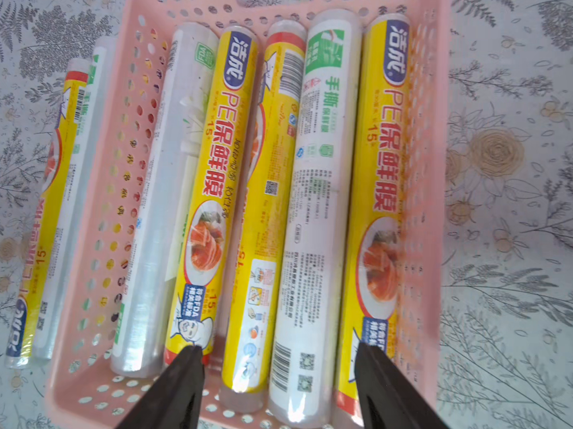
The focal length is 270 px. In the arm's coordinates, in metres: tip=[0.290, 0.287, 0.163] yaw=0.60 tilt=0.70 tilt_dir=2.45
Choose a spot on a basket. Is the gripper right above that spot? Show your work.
Basket: pixel (435, 99)
Where the gripper would land: (311, 319)
Offset right in the picture ≈ 0.082 m
Offset up in the picture ≈ 0.127 m
Picture right, in the arm's axes = (cos(yaw), sin(yaw)) = (cos(0.60), sin(0.60)) = (0.825, 0.565)
Picture up, in the arm's axes = (-sin(yaw), cos(yaw)) = (-0.565, 0.825)
Move = offset right × picture right + offset up × picture up = 0.082 × (0.825, 0.565) + 0.127 × (-0.565, 0.825) = (-0.004, 0.151) m
Goal = tip + move = (0.290, 0.287) + (-0.004, 0.151) = (0.286, 0.438) m
Distance to move = √((-0.004)² + 0.151²) = 0.151 m
Lined up (within 0.02 m)? 0.151 ≥ 0.02, so no
